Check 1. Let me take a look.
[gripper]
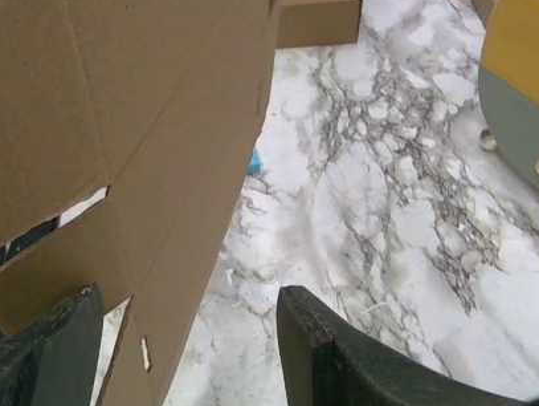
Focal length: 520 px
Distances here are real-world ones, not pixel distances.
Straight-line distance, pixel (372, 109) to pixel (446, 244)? About 192 mm, straight-line.
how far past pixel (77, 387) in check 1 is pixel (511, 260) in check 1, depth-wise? 378 mm, approximately.
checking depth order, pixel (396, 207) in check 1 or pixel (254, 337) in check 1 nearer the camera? Pixel (254, 337) in check 1 sits closer.
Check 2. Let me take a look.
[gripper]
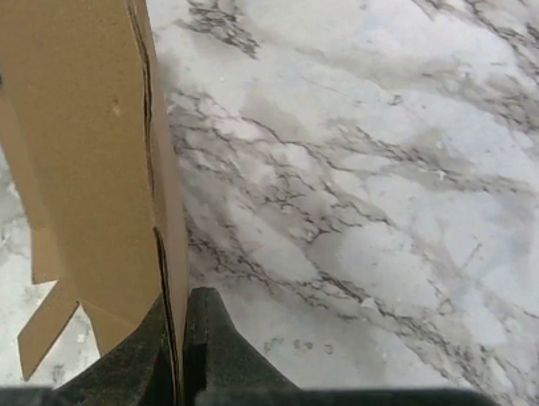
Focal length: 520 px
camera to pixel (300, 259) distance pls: Around 337 mm.
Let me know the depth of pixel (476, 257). 321 mm or so.
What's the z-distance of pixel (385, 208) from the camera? Approximately 337 mm.
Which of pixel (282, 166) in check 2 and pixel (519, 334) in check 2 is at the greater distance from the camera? The more distant is pixel (282, 166) in check 2.
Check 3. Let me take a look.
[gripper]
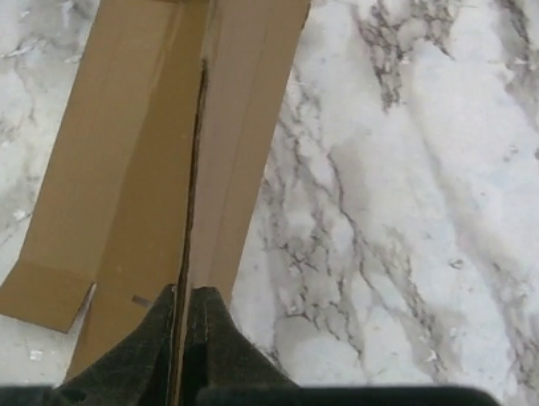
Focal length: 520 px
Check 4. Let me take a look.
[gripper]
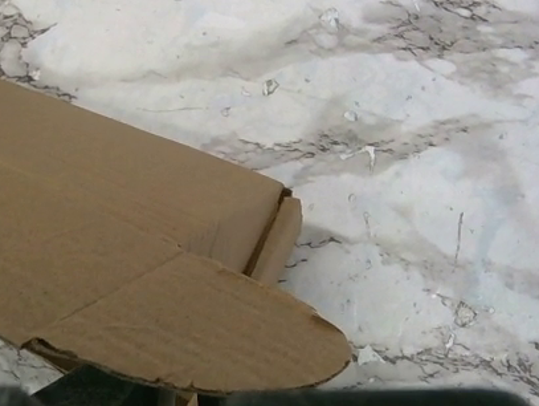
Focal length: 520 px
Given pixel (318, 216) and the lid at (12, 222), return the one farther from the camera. The more distant is pixel (318, 216).
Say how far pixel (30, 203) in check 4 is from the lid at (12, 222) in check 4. Estimated: 9 mm.
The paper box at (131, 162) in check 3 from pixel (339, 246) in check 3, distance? They're about 134 mm apart.
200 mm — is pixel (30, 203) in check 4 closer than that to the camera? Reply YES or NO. YES
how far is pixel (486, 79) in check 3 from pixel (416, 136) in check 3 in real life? That's roughly 61 mm.
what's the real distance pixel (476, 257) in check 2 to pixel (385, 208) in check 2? 59 mm
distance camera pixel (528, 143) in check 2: Pixel (528, 143) in check 2 sits about 334 mm away.
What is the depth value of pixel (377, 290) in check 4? It's about 230 mm away.
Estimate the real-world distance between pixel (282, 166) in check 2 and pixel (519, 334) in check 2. My estimate is 173 mm.
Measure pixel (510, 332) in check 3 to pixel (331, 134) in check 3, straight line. My estimate is 162 mm.
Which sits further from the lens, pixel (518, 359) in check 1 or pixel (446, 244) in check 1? It would be pixel (446, 244) in check 1.
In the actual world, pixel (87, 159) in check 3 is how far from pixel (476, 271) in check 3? The distance is about 245 mm.
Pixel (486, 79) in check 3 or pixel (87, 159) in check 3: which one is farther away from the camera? It would be pixel (486, 79) in check 3.
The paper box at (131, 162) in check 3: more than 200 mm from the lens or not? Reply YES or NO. YES
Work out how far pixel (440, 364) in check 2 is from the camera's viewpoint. Depth: 307 mm.
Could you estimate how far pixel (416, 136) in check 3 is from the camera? Roughly 339 mm from the viewpoint.
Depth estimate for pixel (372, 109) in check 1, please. Its depth is about 618 mm.
